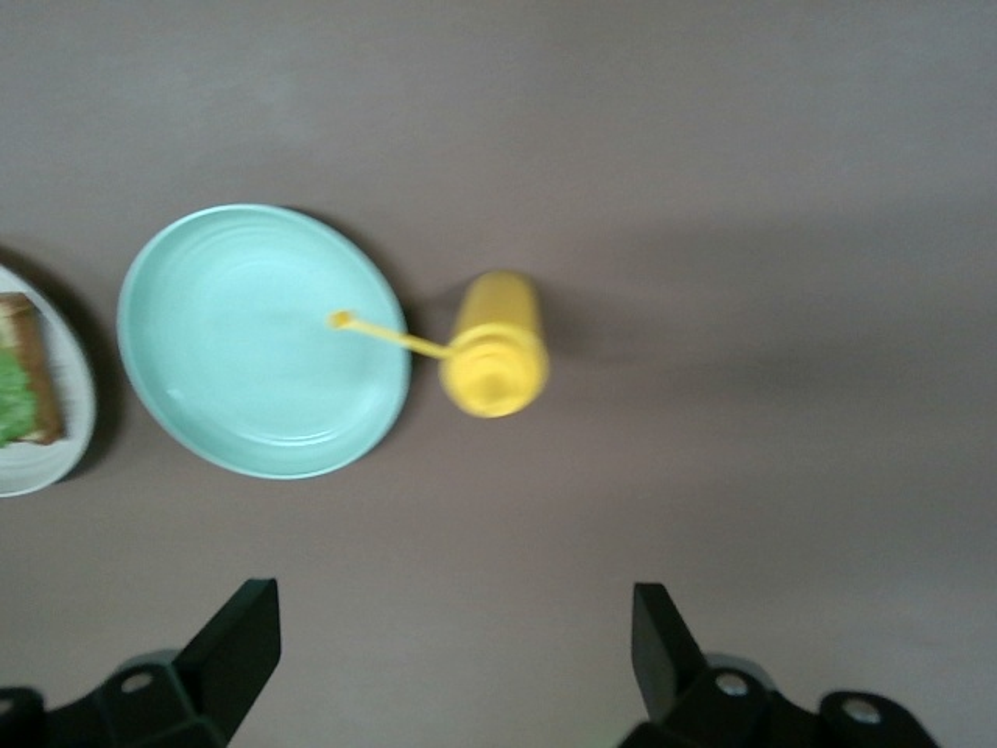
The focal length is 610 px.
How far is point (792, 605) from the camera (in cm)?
50.8
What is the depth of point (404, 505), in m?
0.486
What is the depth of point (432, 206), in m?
0.401
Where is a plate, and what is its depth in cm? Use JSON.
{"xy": [271, 393], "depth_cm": 44.8}
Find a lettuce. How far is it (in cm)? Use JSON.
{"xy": [19, 404], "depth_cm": 43.1}
